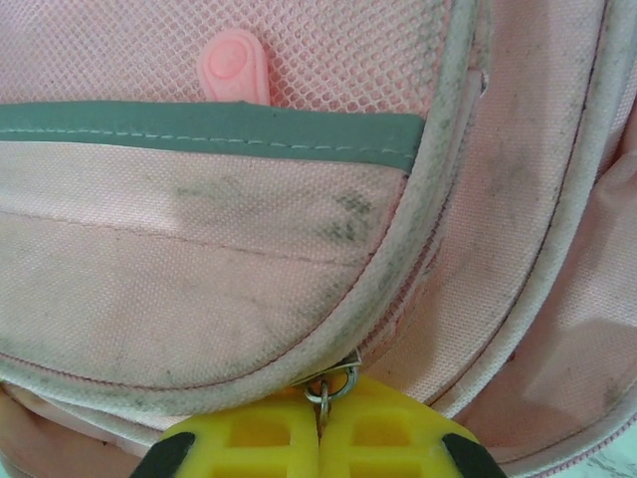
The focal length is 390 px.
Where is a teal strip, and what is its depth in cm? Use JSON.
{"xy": [222, 128], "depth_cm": 7.8}
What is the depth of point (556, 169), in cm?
8.8
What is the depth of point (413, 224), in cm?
6.9
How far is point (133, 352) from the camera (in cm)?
7.6
